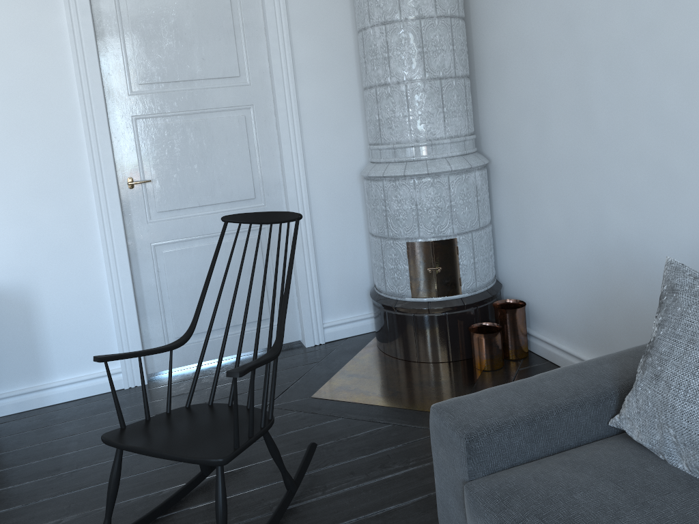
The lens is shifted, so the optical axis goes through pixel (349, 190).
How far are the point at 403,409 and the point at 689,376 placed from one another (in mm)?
1533

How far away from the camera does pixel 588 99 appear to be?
2608 millimetres

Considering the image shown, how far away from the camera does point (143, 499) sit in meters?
2.28

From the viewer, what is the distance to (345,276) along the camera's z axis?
374cm

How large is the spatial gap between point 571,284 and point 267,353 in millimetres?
1584

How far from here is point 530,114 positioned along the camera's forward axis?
300 centimetres

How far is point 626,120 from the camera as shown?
7.95ft

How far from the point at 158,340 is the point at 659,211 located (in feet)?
8.76

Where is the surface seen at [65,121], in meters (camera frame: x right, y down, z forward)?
(-1.49, -0.36, 3.16)

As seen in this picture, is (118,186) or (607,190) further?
(118,186)

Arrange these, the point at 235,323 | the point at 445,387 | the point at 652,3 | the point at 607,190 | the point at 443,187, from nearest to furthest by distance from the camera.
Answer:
the point at 652,3
the point at 607,190
the point at 445,387
the point at 443,187
the point at 235,323

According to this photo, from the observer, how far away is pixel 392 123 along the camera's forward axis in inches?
126

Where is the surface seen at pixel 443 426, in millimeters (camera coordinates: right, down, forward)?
(265, 666, 1698)

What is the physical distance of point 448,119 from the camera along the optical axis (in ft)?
10.4

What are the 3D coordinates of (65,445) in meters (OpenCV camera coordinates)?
(-1.30, 1.17, 2.76)

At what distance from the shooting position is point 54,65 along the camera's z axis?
3.12m

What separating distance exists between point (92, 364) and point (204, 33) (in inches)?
76.4

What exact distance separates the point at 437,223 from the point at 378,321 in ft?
2.33

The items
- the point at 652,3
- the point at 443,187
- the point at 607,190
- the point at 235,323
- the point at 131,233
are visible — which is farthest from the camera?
the point at 235,323

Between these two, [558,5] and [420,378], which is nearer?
[558,5]

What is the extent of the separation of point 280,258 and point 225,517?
1.95 metres

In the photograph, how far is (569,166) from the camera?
2782 millimetres

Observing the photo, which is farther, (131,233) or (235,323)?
(235,323)
